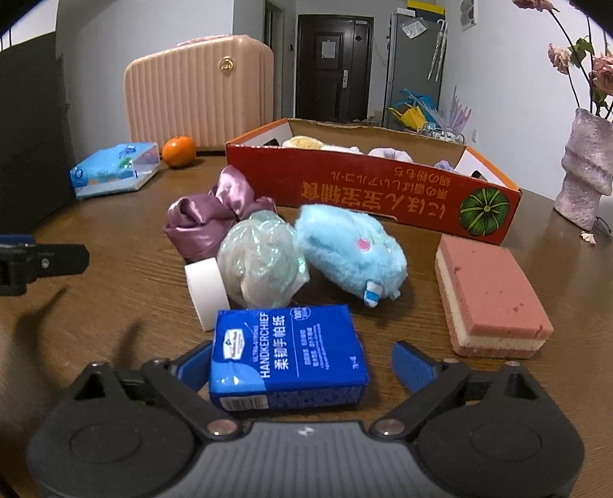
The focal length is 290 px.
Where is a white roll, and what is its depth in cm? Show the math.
Pixel: (204, 293)
Opposite edges: (191, 300), (225, 289)
Apparent span = sqrt((225 - 191)^2 + (300 - 289)^2) = 36 px
True span ≈ 2.2 cm
Distance = focal length * true span / apparent span = 290 * 2.2 / 36 = 17.7 cm
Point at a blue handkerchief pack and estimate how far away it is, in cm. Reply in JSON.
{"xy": [285, 354], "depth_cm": 13.1}
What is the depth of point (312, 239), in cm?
16.5
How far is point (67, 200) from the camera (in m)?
0.35
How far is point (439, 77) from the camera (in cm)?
209.1
